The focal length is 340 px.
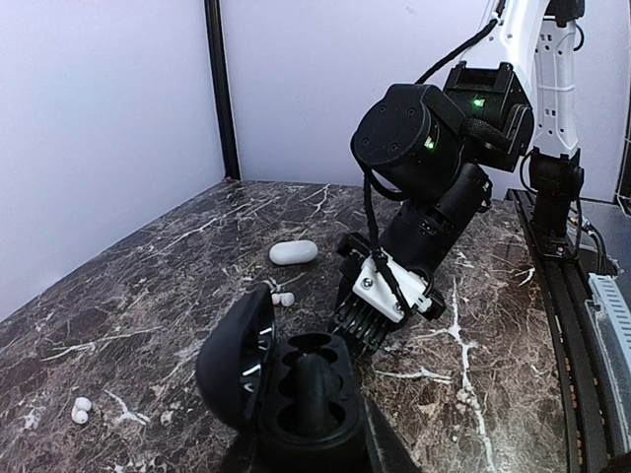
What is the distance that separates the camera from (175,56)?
2.225 feet

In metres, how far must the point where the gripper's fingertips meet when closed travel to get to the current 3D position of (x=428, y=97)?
0.20

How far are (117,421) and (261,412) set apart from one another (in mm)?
269

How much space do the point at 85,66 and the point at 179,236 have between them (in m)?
0.38

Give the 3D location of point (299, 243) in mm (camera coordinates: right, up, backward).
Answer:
(-11, -8, -469)

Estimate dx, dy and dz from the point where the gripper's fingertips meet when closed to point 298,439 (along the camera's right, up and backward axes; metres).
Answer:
(-0.004, 0.014, 0.034)

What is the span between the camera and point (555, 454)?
6.83 inches

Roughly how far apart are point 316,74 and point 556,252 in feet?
2.05

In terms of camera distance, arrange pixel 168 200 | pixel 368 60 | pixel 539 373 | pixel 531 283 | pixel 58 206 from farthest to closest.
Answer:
pixel 168 200 > pixel 368 60 > pixel 58 206 > pixel 531 283 > pixel 539 373

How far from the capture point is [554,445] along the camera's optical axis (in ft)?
0.59

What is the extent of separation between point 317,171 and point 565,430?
75.8 centimetres

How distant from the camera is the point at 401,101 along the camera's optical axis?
20.8cm

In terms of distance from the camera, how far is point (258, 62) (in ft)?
2.55

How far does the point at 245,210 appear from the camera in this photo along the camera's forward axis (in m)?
0.67

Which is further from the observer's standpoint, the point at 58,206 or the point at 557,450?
the point at 58,206

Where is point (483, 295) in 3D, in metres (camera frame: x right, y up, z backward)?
(0.210, -0.068, -0.362)

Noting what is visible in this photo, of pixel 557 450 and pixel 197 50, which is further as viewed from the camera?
pixel 197 50

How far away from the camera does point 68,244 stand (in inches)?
20.08

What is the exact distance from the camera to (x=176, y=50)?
0.68 m

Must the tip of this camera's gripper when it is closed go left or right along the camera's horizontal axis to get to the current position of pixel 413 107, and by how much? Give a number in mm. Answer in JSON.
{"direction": "right", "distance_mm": 66}

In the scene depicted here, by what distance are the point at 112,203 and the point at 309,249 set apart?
422 mm

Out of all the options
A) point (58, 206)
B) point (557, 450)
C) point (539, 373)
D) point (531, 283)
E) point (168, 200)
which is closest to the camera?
point (557, 450)

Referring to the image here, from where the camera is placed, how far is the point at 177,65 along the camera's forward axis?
694 mm

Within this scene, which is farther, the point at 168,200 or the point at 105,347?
the point at 168,200

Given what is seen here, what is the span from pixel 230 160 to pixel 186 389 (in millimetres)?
742

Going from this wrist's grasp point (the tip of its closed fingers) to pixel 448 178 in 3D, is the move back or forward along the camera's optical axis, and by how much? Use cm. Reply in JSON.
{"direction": "forward", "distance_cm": 12.7}

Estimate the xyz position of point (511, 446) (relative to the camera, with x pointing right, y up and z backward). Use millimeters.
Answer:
(157, -160, -192)
